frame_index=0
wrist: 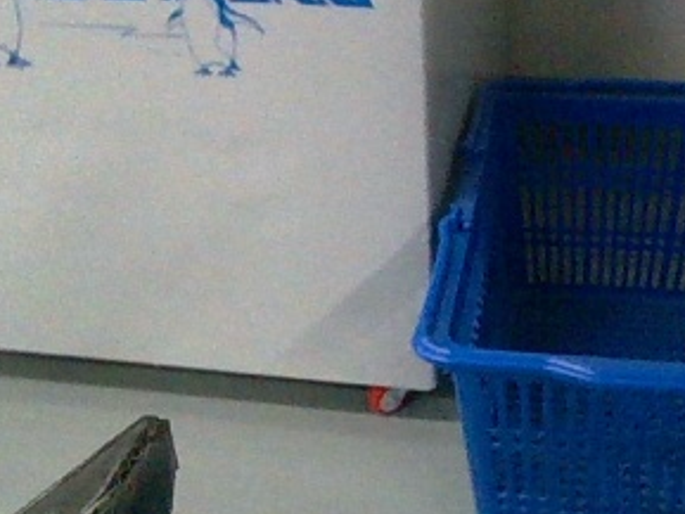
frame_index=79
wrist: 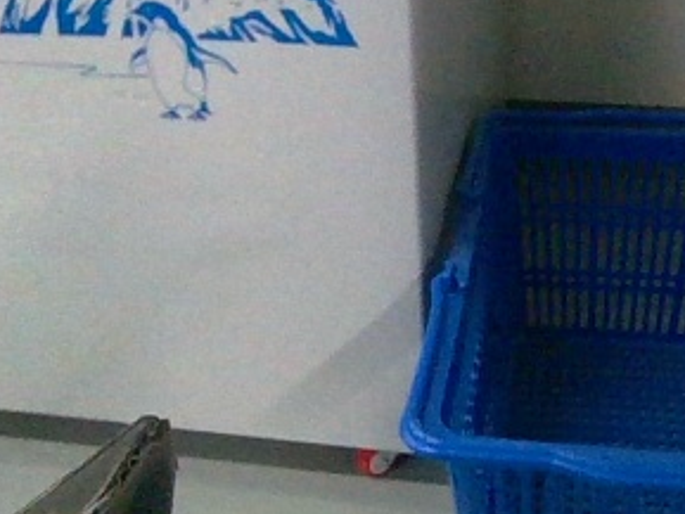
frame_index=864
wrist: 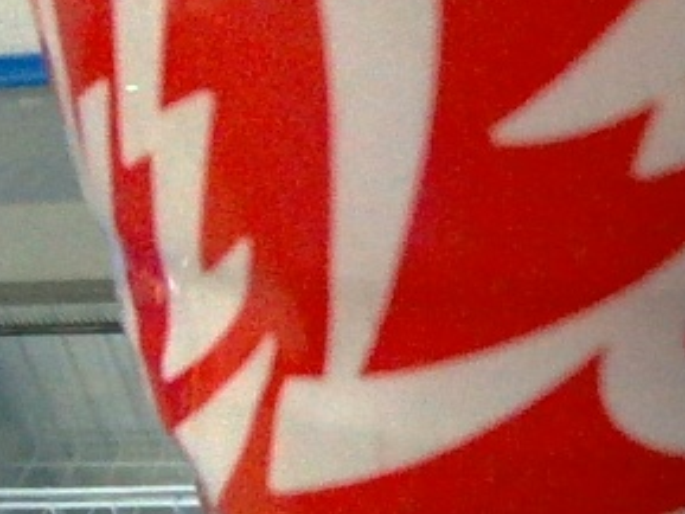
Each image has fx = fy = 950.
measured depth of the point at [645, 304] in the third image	2.5 inches
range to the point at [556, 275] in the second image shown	36.6 inches
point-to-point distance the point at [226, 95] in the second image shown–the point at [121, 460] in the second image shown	22.1 inches
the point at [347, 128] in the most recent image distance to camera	2.6 inches
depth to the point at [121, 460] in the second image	3.7 inches
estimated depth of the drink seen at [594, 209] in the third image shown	2.5 inches
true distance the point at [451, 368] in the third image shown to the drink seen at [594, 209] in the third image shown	0.6 inches
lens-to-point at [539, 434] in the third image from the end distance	26.3 inches
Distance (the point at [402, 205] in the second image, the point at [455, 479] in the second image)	7.6 inches
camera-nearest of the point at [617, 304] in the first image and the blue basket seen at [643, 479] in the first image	the blue basket seen at [643, 479] in the first image
